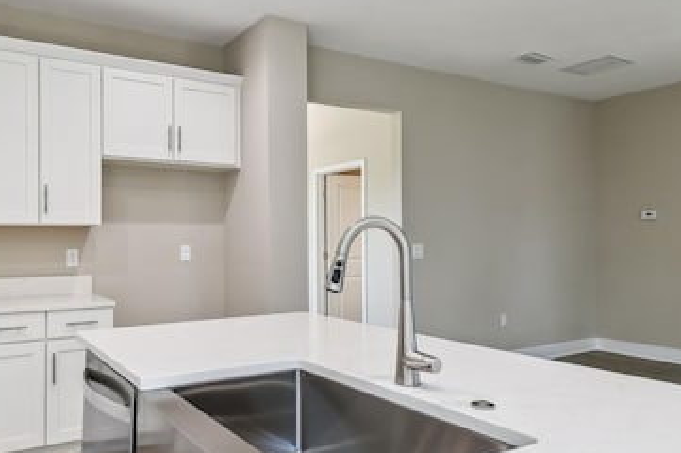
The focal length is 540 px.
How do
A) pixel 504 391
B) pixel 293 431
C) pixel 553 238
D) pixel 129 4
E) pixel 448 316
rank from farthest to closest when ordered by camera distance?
pixel 553 238
pixel 448 316
pixel 129 4
pixel 293 431
pixel 504 391

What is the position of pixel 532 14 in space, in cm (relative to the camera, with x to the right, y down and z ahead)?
(131, -149, 407)

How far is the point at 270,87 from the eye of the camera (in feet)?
12.0

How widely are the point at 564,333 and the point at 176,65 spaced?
503 cm

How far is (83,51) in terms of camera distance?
124 inches

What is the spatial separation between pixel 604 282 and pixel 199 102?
204 inches

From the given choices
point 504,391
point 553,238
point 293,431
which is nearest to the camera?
point 504,391

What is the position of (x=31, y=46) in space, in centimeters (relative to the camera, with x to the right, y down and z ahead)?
(-186, -109, 296)

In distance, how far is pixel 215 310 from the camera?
4.07 meters

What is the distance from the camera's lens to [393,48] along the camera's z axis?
181 inches

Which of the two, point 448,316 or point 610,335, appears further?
point 610,335

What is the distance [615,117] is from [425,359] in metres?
6.22

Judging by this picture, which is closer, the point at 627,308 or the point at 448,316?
the point at 448,316

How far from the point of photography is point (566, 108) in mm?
6495

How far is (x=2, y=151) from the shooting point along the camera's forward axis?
2865 millimetres

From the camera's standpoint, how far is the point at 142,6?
3358 millimetres

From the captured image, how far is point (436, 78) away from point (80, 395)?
4.15m

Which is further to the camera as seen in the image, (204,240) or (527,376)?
(204,240)

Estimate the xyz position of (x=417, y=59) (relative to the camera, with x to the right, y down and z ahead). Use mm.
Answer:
(640, -1478, 4946)

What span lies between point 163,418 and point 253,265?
8.49 feet

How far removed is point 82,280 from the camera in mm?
3432

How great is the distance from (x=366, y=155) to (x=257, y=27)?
207cm

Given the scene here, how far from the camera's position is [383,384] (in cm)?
134
